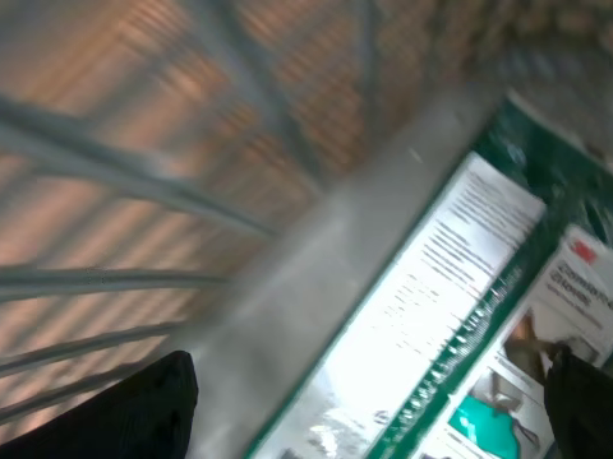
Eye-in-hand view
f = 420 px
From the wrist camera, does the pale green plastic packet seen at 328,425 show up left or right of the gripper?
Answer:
left
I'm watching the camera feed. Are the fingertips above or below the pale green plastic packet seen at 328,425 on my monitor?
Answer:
above
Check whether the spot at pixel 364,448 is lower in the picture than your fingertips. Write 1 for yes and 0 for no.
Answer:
1
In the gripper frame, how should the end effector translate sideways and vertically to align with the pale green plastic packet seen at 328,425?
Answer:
0.020 meters left, 0.126 meters down
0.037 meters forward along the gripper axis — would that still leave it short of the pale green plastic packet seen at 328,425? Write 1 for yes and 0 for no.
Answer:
1
